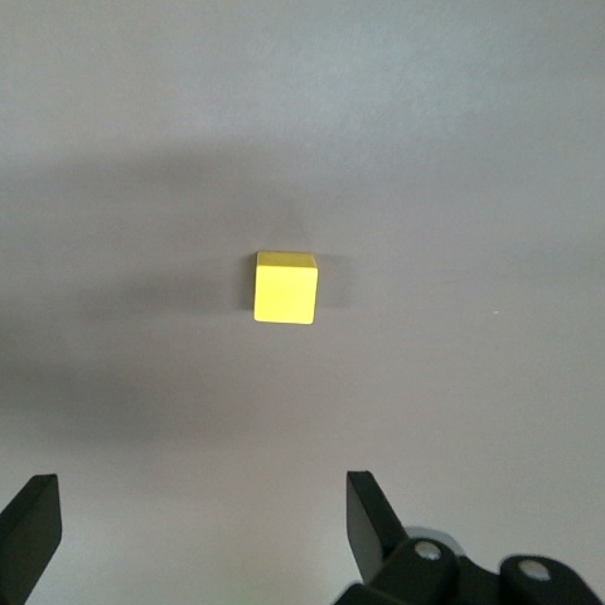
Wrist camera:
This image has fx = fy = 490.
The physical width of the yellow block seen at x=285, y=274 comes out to 4.8 centimeters.
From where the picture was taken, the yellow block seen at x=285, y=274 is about 39.3 centimeters away.
